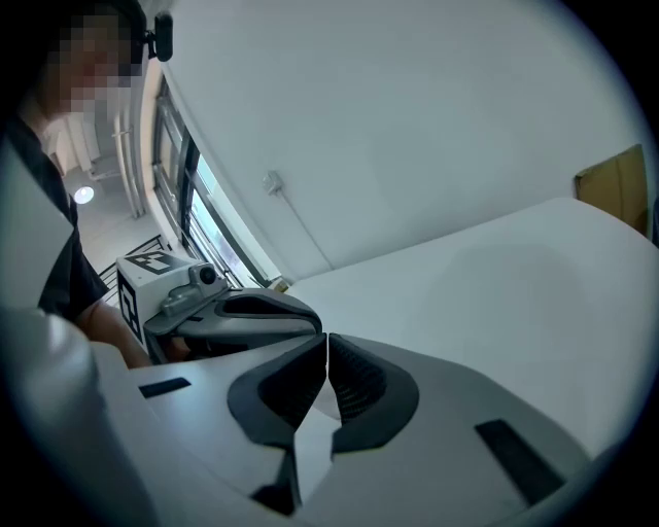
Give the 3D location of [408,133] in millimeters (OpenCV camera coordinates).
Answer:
(235, -387, 362)

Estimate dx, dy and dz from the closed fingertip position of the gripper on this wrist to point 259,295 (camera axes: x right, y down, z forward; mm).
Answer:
(-65, -18, 42)

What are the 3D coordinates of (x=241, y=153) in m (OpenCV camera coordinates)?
(-0.464, -0.564, 0.654)

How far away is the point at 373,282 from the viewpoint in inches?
16.72

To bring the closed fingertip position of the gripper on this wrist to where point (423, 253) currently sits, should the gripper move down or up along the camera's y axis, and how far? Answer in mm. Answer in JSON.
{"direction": "up", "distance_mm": 74}

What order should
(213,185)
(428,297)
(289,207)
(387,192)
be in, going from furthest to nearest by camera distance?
(213,185) > (289,207) > (387,192) > (428,297)

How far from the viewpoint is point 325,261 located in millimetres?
785

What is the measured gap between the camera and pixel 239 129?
1.889 feet

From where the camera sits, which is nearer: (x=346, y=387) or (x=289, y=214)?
(x=346, y=387)

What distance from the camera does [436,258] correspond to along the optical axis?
32.7cm

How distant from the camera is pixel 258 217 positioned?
0.836 meters

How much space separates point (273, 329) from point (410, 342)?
20.8 centimetres

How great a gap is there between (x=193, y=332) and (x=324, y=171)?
24.09 inches

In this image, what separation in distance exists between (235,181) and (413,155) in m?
0.911

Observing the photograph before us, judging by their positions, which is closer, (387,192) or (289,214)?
(387,192)

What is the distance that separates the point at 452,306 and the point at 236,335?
0.922 ft

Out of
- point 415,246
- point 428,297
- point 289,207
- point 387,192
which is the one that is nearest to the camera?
point 428,297

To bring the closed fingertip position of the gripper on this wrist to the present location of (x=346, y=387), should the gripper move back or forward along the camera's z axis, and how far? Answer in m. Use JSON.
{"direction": "back", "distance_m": 0.028}

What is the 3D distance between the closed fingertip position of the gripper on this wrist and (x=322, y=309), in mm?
383

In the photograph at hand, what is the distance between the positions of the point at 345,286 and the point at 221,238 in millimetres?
2070

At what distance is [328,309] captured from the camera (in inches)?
17.88

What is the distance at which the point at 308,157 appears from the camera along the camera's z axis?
0.542 meters

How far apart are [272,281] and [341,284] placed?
1534mm

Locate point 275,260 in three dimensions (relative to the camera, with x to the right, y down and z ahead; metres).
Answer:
(-0.350, -0.004, 0.961)

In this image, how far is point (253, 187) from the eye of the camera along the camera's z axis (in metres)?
0.740

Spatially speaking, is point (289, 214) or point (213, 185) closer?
point (289, 214)

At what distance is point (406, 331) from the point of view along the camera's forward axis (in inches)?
8.89
